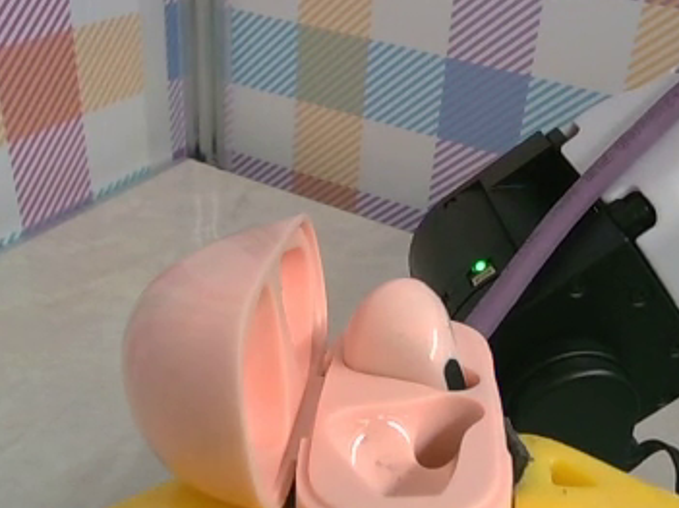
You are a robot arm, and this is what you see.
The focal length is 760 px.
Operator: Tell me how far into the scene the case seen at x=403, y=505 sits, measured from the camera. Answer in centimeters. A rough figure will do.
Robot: 7 cm.
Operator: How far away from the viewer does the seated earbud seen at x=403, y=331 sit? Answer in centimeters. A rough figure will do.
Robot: 9 cm.
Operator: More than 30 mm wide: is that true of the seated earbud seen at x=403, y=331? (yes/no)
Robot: No.
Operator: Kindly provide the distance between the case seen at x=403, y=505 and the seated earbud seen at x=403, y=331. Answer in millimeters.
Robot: 22 mm.
